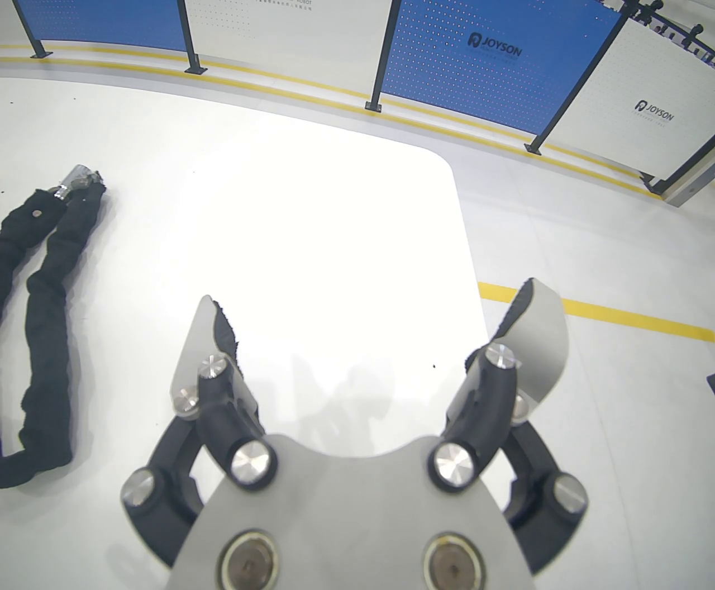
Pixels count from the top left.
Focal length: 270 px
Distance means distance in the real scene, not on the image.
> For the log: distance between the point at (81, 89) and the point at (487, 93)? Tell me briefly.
About 8.1ft apart.
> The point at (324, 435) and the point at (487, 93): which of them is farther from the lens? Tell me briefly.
The point at (487, 93) sits farther back.
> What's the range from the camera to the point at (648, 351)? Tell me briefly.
About 4.3ft.
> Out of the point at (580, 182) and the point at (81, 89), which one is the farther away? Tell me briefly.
The farther one is the point at (580, 182).
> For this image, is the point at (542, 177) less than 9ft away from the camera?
yep
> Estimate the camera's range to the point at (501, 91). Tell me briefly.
6.5ft.
